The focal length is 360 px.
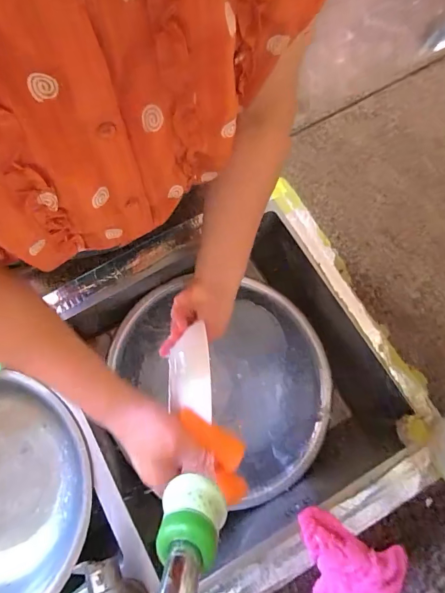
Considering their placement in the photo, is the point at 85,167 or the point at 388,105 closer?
the point at 85,167

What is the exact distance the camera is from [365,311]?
1.935 ft

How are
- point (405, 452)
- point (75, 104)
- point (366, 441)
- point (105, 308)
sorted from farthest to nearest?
point (366, 441), point (105, 308), point (405, 452), point (75, 104)

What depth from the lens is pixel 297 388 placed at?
661mm

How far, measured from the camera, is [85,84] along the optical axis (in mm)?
190

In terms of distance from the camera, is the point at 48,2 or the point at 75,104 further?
the point at 75,104

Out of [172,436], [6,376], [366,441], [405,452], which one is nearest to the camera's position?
[172,436]

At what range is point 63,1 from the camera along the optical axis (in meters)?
0.154

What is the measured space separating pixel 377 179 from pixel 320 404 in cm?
39.7

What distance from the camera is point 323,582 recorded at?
49.0 cm

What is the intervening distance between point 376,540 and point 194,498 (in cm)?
38.7

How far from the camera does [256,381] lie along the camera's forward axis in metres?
0.662

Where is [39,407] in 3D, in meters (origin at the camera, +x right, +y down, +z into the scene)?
(-0.307, 0.182, 0.569)

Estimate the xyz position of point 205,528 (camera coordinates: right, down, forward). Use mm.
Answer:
(-15, 160, 263)

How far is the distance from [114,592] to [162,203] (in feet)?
1.441

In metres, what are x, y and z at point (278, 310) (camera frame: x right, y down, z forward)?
(0.094, 0.022, 0.685)

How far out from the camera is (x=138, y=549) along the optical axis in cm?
48.7

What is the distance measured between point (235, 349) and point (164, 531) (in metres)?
0.416

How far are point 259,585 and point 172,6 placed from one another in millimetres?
618

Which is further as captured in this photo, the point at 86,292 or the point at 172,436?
the point at 86,292

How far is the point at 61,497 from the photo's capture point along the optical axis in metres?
0.563

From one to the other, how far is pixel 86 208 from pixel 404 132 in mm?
632

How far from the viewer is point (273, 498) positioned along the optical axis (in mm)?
609
